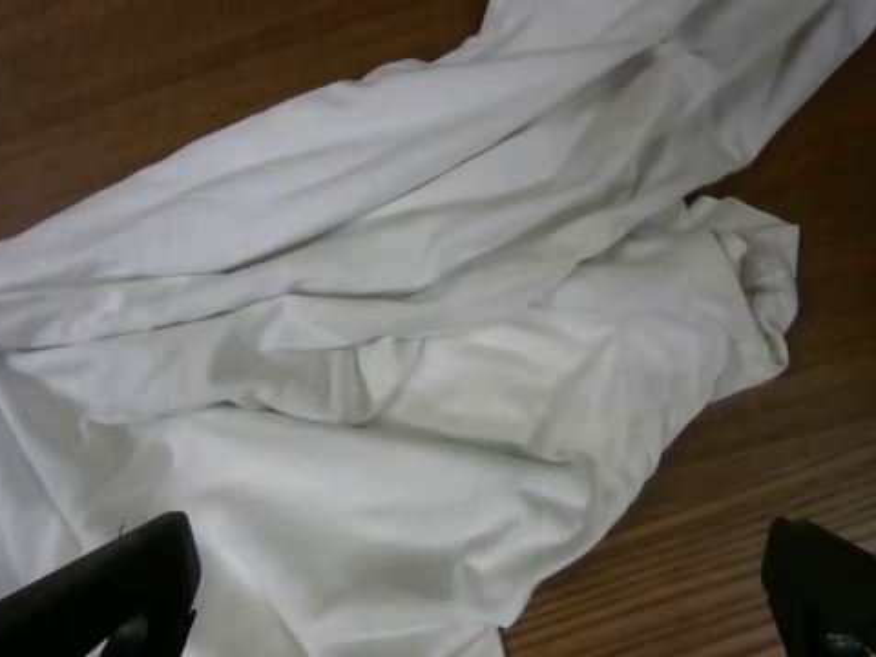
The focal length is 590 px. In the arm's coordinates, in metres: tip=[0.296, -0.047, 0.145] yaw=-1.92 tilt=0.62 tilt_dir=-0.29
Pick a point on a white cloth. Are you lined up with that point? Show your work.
White cloth: at (365, 340)
Spot straight below the gripper: (509, 479)
Offset right in the image ≈ -0.064 m
Offset up in the image ≈ 0.059 m
Image right, in the arm's axes = (cos(yaw), sin(yaw)) = (cos(-1.92), sin(-1.92)) = (-0.342, -0.940)
Image up, in the arm's axes = (-sin(yaw), cos(yaw)) = (0.940, -0.342)
Move = offset right × image right + offset up × image up = -0.064 × (-0.342, -0.940) + 0.059 × (0.940, -0.342) = (0.077, 0.040) m
Target = tip + move = (0.296, -0.047) + (0.077, 0.040) = (0.373, -0.007) m
Length of the move = √(0.077² + 0.040²) = 0.087 m
Lined up (within 0.02 m)? 0.087 ≥ 0.02, so no
